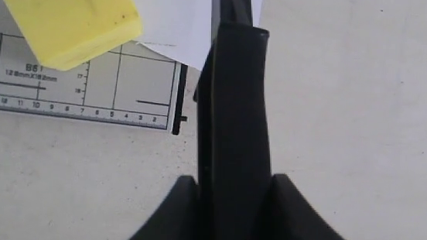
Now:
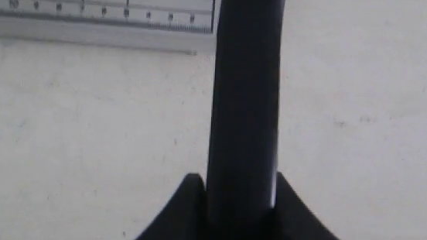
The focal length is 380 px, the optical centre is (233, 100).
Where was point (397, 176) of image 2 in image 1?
hidden
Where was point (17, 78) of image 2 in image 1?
[28, 141]
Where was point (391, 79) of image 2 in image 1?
hidden
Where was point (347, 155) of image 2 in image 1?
hidden
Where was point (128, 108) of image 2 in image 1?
[105, 164]
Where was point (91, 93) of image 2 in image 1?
[81, 153]
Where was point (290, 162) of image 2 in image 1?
hidden
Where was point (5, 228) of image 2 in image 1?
out of view
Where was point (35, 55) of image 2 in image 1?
[42, 126]
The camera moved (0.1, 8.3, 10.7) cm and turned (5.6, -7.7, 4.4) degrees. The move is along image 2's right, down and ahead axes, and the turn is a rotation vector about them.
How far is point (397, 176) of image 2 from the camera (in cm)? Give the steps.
Same point in image 1: hidden, so can't triangulate
Depth ~ 20.6 cm
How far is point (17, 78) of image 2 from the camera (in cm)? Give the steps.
Same point in image 1: (28, 141)
Lens distortion: small
Without the rotation = (28, 141) rotated by (-5.6, 7.7, -4.4) degrees = (92, 189)
Parallax in y = 189 - 78 = 111 px
Pixels from centre = 189 - 100 = 89 px
Depth = (focal length * move down - pixels from centre * move ahead) / parallax = (380 * 8.3 - 89 * 10.7) / 111 = (3154 - 952.3) / 111 = 2201.7 / 111 = 19.8 cm
